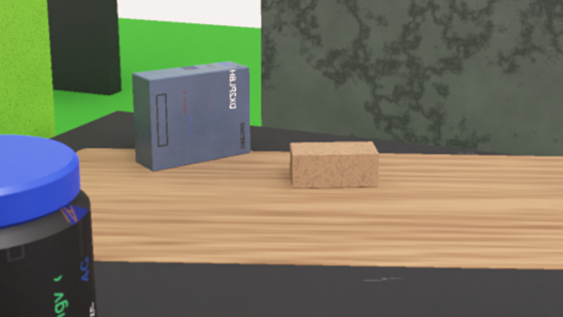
Q1. The box at <333, 165> is how far from the camera? Use a full sentence.
A1. The camera sees the box at <333, 165> at a depth of 61.3 centimetres.

Q2. How far does the camera sit from pixel <300, 71>? Use a full sentence.
A2. As far as I can tell, pixel <300, 71> is 113.9 centimetres from the camera.

Q3. At what distance from the camera does pixel <21, 200> appear? Use a full sentence.
A3. Seen from the camera, pixel <21, 200> lies at a depth of 31.3 centimetres.

Q4. Does pixel <7, 135> or pixel <370, 146> sit farther from the camera? Use a full sentence.
A4. Comparing pixel <370, 146> and pixel <7, 135>, the more distant object is pixel <370, 146>.

Q5. What's the camera's distance to pixel <188, 143>? Tell me briefly.
A5. Pixel <188, 143> has a depth from the camera of 66.4 centimetres.

Q6. Estimate, in the real 3D scene, the distance from the box at <333, 165> to pixel <7, 135>. Use a full sentence.
A6. The distance separating the box at <333, 165> and pixel <7, 135> is roughly 28.4 centimetres.

